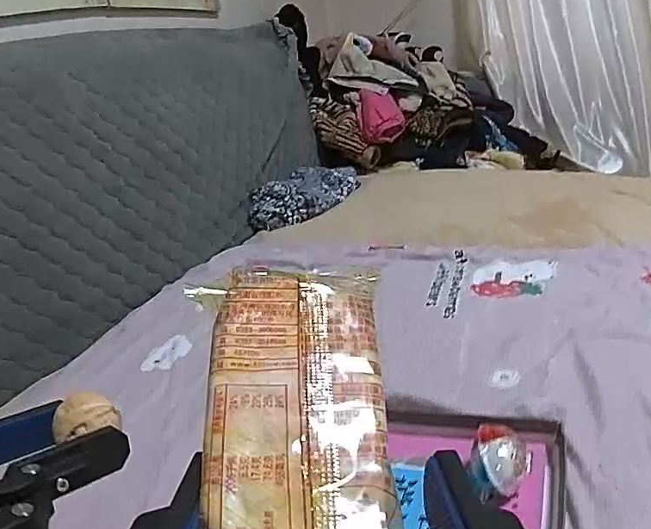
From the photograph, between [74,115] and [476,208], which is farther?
[476,208]

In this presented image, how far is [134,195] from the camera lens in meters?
1.08

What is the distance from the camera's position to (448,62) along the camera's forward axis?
256.8cm

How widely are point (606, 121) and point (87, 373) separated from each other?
7.969 ft

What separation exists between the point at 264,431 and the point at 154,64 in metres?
1.32

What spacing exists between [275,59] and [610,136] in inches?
63.64

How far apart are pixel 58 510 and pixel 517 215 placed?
110.4 centimetres

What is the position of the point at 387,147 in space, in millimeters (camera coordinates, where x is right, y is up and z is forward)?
(224, 431, 1906)

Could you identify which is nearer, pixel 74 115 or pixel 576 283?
pixel 576 283

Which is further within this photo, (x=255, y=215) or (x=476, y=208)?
(x=255, y=215)

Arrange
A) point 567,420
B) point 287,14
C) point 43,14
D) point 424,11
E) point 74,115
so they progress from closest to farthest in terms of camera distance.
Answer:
point 567,420 → point 74,115 → point 43,14 → point 287,14 → point 424,11

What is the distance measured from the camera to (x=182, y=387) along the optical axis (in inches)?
27.16

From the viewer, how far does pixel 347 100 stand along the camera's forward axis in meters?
1.97

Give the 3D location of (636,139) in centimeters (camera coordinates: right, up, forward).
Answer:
(150.3, 65.3, 221.2)

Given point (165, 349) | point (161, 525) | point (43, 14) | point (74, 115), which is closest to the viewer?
point (161, 525)

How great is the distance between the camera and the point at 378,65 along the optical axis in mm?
2028

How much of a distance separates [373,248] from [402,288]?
212 mm

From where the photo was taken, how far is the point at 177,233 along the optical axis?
1193 millimetres

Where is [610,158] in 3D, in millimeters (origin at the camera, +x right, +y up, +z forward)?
(1297, 520, 2142)

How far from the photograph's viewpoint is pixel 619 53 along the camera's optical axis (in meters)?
2.11

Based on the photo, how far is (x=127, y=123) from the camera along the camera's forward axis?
109.5 centimetres

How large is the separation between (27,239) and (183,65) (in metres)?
0.72

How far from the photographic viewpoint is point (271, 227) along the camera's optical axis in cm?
141.4
